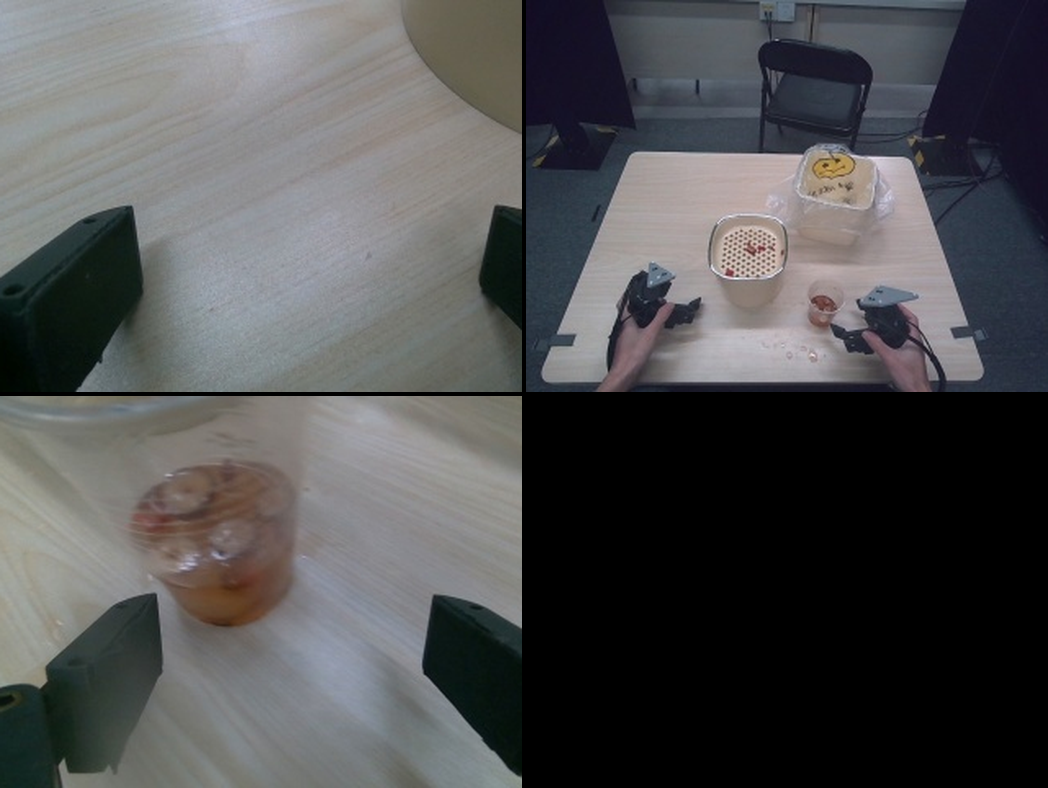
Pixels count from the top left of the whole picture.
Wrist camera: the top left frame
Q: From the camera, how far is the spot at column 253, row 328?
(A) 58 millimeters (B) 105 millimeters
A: B
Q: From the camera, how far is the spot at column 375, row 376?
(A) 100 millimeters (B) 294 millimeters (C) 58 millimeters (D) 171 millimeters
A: A
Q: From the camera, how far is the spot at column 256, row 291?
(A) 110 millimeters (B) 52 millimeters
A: A
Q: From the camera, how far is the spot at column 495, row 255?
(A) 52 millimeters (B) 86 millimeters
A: B
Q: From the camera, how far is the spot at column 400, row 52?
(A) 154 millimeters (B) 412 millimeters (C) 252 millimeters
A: A
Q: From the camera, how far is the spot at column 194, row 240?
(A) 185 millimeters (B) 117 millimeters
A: B
